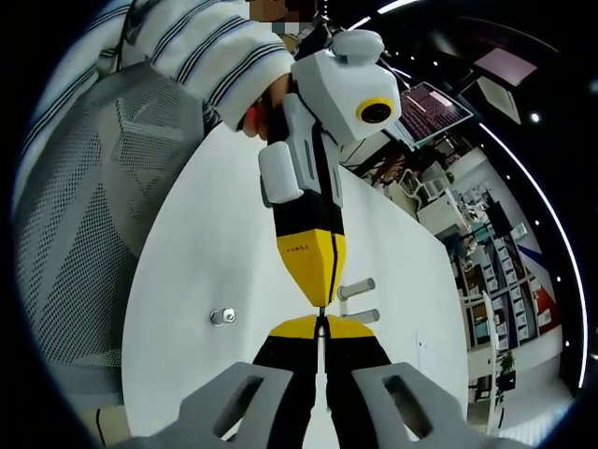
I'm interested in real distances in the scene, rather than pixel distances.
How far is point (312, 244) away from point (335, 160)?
3.45 inches

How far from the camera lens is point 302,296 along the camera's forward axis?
274 millimetres

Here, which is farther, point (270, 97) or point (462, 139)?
point (462, 139)

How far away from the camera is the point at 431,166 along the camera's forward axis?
2164mm

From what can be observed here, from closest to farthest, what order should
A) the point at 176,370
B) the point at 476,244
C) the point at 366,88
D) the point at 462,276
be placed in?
1. the point at 366,88
2. the point at 176,370
3. the point at 476,244
4. the point at 462,276

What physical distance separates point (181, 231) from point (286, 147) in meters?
0.191

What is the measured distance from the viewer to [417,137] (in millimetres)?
484

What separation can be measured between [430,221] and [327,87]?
3.517m

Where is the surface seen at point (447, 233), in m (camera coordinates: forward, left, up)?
(3.064, -2.498, -0.080)

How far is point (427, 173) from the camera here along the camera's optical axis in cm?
220.1

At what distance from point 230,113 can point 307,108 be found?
0.063 metres

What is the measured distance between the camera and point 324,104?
0.108 m

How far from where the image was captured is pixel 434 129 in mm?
447

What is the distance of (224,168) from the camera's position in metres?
0.294

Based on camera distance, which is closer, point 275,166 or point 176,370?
point 275,166

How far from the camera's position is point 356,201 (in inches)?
19.56

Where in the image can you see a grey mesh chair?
(84,205)

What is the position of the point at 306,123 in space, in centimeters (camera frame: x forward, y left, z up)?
(11.2, 0.4, 6.7)
